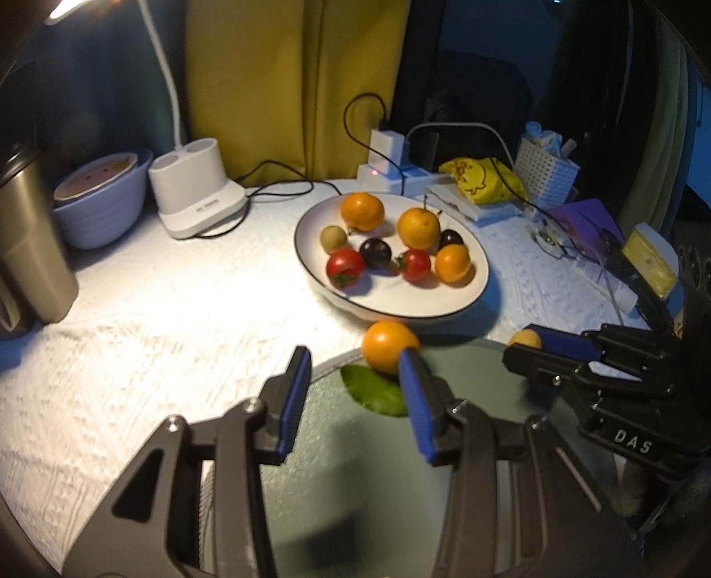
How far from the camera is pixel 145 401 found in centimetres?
13.0

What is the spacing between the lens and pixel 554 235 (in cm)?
32.9

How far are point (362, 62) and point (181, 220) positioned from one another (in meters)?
0.282

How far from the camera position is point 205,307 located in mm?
194

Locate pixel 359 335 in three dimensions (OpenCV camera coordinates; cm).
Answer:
(0.4, 3.4, 19.7)

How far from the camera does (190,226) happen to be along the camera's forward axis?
0.242 metres

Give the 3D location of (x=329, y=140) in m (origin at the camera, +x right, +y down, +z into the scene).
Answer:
(-0.032, -0.201, 0.333)

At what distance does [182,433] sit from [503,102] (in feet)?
2.260

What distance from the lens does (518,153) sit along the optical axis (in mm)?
394

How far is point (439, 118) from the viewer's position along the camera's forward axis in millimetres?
420

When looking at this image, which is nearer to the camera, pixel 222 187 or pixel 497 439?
pixel 497 439

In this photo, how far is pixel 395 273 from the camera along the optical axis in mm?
240

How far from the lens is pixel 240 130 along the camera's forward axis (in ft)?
0.910

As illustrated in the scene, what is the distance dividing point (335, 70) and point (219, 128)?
158mm

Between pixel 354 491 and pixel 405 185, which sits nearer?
pixel 354 491

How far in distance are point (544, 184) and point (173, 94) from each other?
54.0cm

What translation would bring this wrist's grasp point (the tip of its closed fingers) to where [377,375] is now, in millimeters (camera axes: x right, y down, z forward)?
(16, 22, 39)

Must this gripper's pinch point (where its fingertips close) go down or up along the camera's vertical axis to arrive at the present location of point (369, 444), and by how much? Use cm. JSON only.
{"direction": "down", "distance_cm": 5.5}

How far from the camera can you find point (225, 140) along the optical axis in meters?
0.280

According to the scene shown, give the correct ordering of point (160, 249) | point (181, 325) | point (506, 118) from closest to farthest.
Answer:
1. point (181, 325)
2. point (160, 249)
3. point (506, 118)

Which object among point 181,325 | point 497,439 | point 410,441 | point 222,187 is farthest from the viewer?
point 222,187

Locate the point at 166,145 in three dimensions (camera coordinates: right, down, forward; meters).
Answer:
(-0.219, -0.168, 0.231)

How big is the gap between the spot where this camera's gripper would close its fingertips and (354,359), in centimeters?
5.0

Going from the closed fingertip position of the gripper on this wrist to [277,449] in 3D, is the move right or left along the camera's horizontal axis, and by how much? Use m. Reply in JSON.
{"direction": "left", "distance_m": 0.021}

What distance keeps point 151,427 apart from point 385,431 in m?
0.148

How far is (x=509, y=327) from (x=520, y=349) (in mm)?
99

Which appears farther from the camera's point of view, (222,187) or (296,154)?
(296,154)
